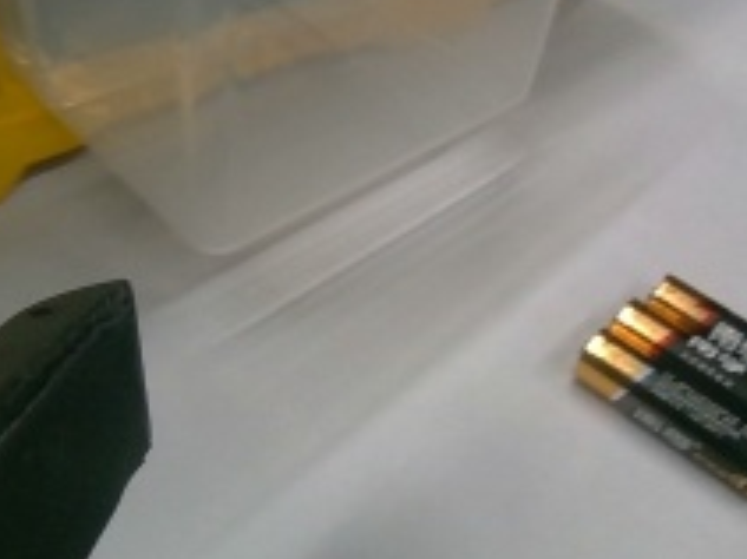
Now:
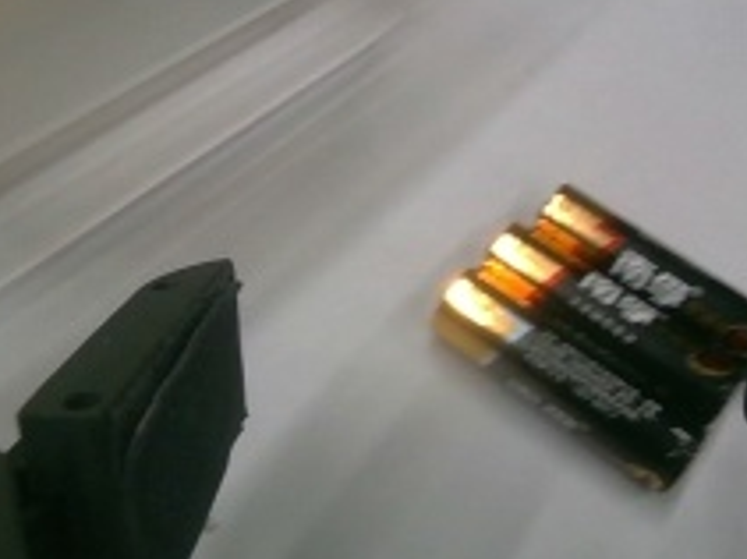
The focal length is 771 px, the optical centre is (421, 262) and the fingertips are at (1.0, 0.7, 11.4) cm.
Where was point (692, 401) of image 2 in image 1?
out of view
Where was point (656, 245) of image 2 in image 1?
[742, 321]
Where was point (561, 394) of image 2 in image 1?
[679, 419]
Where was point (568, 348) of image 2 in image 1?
[683, 385]
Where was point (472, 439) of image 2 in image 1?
[607, 454]
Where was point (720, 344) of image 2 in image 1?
out of view
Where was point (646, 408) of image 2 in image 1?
[746, 430]
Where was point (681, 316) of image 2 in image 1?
out of view
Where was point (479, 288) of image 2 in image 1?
[611, 341]
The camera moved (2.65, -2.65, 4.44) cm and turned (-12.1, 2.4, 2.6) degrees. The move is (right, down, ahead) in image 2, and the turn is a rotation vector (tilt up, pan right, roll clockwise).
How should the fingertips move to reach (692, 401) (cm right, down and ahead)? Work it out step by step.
In image 1: out of view, so can't triangulate
Depth by eye ~ 13.0 cm
Right of the camera = (x - centre x) * depth / focal length = (692 - 421) * 13.0 / 771 = 4.6 cm
Down from the camera = (y - centre y) * depth / focal length = (401 - 262) * 13.0 / 771 = 2.3 cm
From the fingertips = (right, down, depth) - fingertips = (4.6, 2.3, 13.0) - (1.0, 0.7, 11.4) = (3.6, 1.6, 1.6) cm
If I closed now, would that point be between the fingertips? no
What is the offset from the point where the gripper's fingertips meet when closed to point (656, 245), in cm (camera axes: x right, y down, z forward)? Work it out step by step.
In image 1: (742, 321)
Lens distortion: small
Without the rotation = (742, 321) rotated by (12.1, -2.4, -2.6) degrees = (706, 144)
Parallax in y = 144 - 245 = -101 px
Pixels from centre = 144 - 262 = -118 px
Depth = (focal length * move down - pixels from centre * move ahead) / parallax = (771 * (-2.65) - (-118) * 4.44) / (-101) = (-2043.15 - (-523.92)) / (-101) = -1519.23 / (-101) = 15.0 cm
Right of the camera = (x - centre x) * depth / focal length = (656 - 421) * 15.0 / 771 = 4.6 cm
Down from the camera = (y - centre y) * depth / focal length = (245 - 262) * 15.0 / 771 = -0.3 cm
From the fingertips = (right, down, depth) - fingertips = (4.6, -0.3, 15.0) - (1.0, 0.7, 11.4) = (3.6, -1.0, 3.6) cm
If I closed now, would that point be between the fingertips? no
